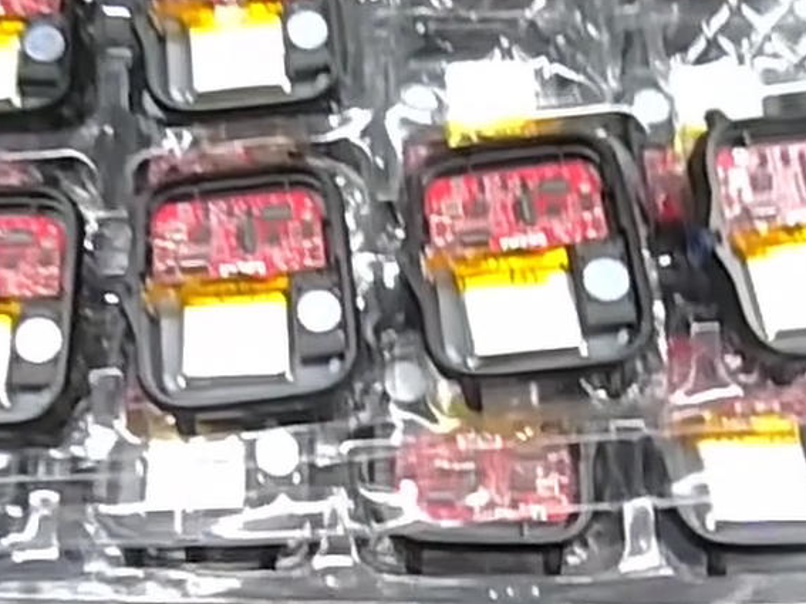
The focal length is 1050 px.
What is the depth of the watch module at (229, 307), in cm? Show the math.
Endpoints: (241, 172), (241, 413)
Actual span ~ 4.2 cm
Apparent span = 413 - 172 = 241 px
Distance from the camera = focal length * actual span / apparent span = 1050 * 4.2 / 241 = 18.3 cm
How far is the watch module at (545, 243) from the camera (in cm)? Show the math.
Endpoints: (532, 136), (532, 377)
Actual span ~ 4.1 cm
Apparent span = 377 - 136 = 241 px
Distance from the camera = focal length * actual span / apparent span = 1050 * 4.1 / 241 = 17.9 cm
